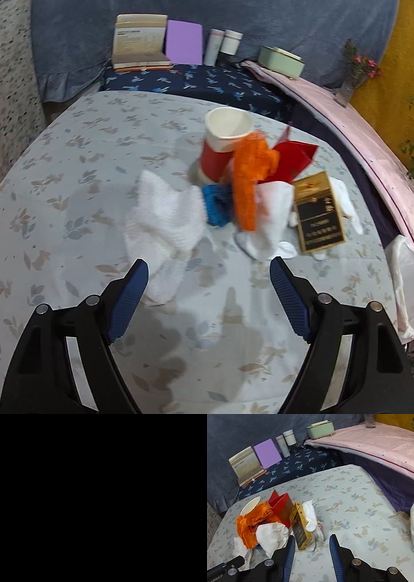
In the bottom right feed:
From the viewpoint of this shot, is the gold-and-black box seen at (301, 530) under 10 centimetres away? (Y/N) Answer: N
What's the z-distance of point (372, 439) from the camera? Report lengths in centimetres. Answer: 59.5 centimetres
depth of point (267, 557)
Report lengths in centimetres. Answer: 26.5 centimetres
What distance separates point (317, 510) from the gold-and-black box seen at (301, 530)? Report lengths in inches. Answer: 4.2 inches
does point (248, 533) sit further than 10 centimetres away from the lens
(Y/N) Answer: Y
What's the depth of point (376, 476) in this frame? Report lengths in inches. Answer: 26.0 inches
